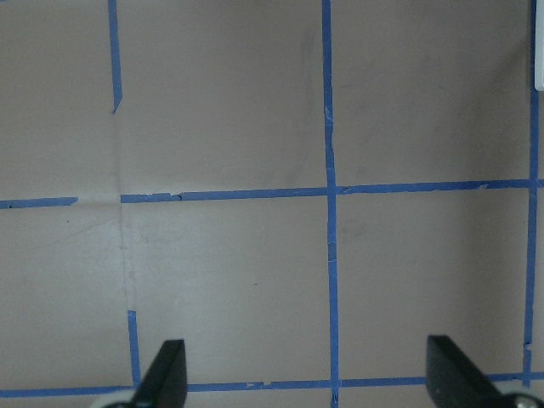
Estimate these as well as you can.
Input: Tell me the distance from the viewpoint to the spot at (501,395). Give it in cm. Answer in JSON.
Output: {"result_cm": 10.9}
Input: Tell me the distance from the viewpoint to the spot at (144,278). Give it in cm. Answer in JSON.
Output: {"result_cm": 47.6}
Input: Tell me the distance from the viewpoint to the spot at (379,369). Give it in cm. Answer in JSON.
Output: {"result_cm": 48.5}
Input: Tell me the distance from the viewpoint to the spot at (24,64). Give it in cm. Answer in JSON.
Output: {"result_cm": 45.1}
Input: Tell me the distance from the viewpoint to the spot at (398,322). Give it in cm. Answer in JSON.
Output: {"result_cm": 47.9}
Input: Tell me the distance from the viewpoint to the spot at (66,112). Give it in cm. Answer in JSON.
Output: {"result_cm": 45.7}
